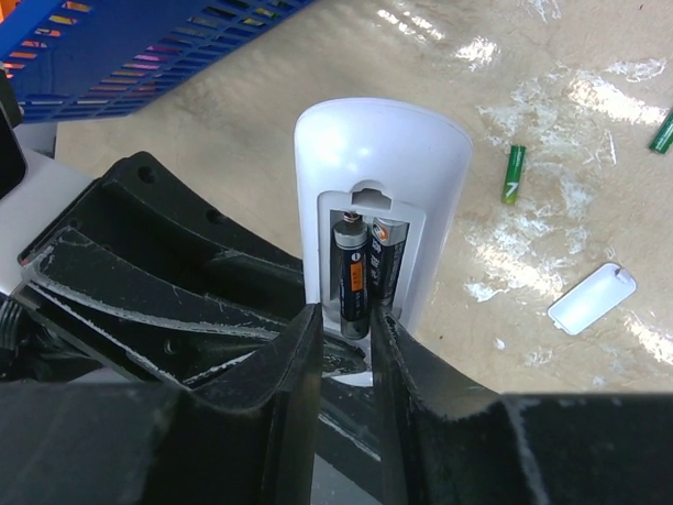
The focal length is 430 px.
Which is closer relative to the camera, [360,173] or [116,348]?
[360,173]

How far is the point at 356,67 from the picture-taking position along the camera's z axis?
0.36 meters

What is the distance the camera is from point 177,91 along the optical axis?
45.4 cm

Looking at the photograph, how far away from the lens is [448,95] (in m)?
0.33

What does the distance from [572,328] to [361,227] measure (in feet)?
0.91

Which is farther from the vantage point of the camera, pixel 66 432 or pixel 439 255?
pixel 439 255

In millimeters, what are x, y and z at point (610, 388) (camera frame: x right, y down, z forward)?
(211, 105, 322)

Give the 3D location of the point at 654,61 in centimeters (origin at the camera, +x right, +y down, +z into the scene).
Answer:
(20.3, -12.2, 26.9)

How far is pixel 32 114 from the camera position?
14.98 inches

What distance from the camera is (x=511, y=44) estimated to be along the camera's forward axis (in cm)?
30.5

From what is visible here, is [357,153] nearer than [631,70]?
Yes

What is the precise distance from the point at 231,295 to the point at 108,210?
0.06 meters

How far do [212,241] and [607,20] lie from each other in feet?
0.94

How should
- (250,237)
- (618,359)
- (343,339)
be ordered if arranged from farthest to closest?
(618,359) → (250,237) → (343,339)

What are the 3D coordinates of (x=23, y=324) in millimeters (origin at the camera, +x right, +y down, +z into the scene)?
(-153, 35, 213)

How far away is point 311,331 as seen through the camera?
0.11 meters

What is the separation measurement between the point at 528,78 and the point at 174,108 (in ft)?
1.14

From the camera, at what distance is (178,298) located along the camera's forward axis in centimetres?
16.3

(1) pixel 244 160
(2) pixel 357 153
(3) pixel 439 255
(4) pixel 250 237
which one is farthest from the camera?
(1) pixel 244 160

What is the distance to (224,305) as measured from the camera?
166mm

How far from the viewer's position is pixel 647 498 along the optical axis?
28 mm

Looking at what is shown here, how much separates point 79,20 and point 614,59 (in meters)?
0.34

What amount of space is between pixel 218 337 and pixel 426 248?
99 mm
